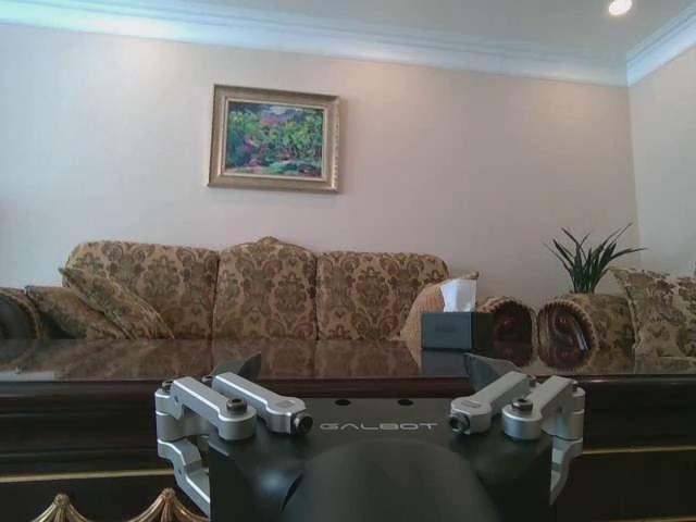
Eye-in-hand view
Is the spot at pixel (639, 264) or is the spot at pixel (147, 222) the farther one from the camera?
The spot at pixel (639, 264).
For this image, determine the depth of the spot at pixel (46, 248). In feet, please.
7.7 feet.
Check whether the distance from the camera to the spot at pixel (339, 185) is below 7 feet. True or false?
False.
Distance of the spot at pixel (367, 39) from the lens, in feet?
9.1 feet.
